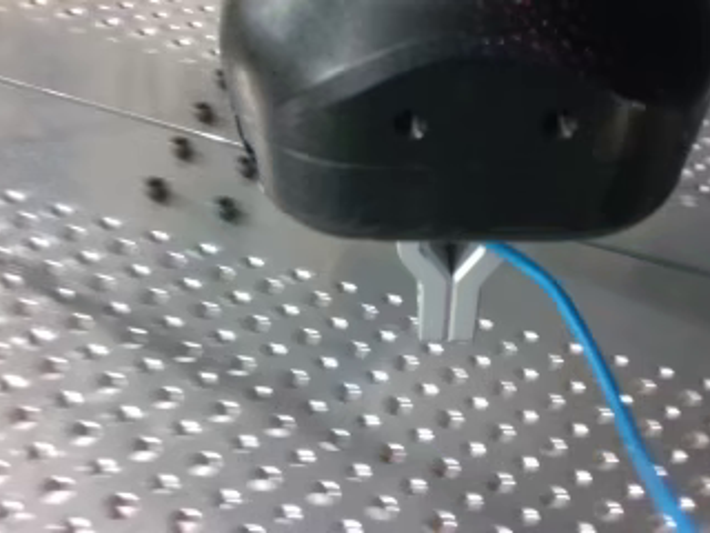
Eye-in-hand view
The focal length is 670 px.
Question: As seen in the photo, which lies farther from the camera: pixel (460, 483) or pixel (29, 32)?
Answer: Pixel (29, 32)

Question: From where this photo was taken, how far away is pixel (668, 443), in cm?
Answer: 25.9 cm

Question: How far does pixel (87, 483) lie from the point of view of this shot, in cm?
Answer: 21.6 cm

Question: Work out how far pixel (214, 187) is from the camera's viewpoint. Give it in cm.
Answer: 31.2 cm

